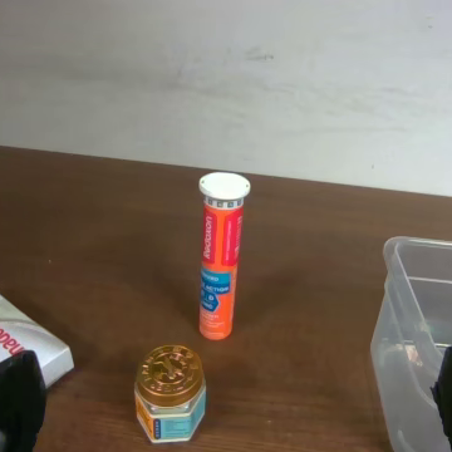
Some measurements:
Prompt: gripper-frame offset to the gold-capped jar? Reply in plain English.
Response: 4.3 cm left, 11.2 cm down and 10.4 cm forward to reach the gold-capped jar.

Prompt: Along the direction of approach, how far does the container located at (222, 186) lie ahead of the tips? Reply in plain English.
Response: Around 19.0 cm forward.

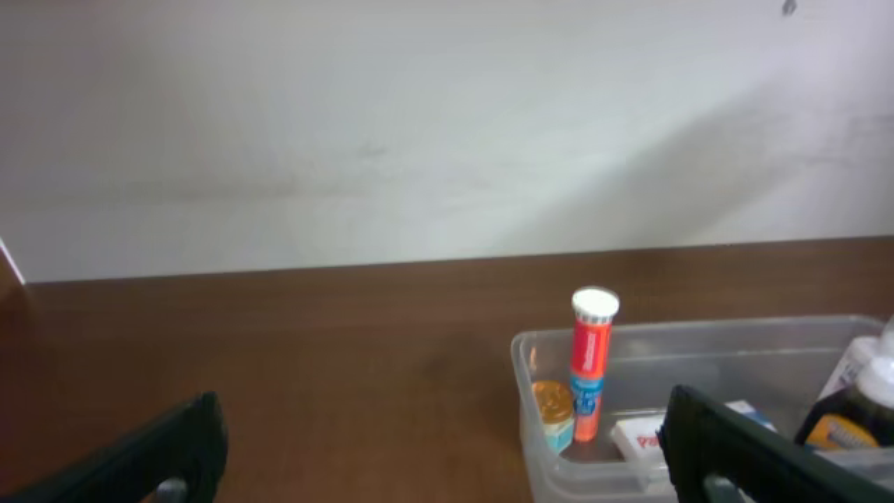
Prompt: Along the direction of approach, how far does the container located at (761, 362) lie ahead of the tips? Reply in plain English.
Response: Around 24.1 cm forward.

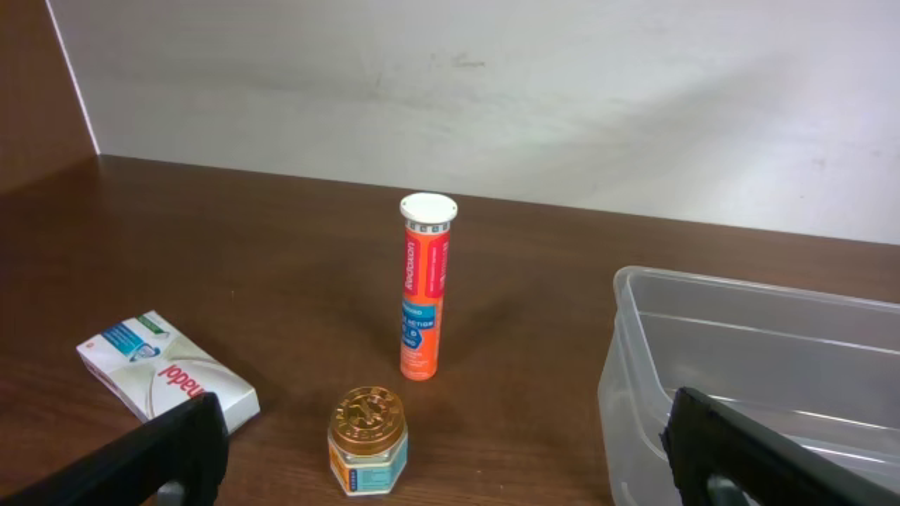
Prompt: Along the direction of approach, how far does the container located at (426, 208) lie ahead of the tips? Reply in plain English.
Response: Around 19.0 cm forward.

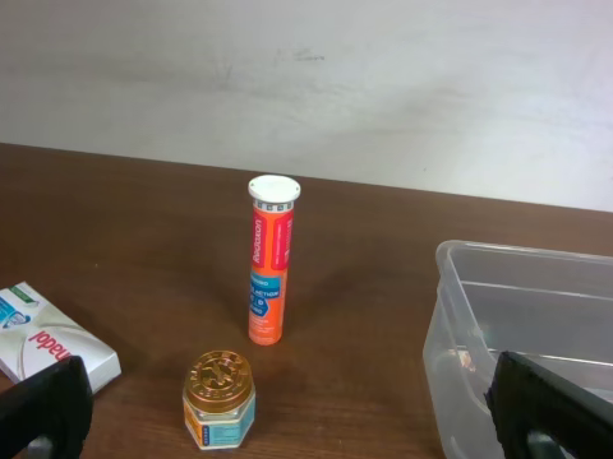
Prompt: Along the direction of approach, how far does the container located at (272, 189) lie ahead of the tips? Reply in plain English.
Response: Around 19.0 cm forward.

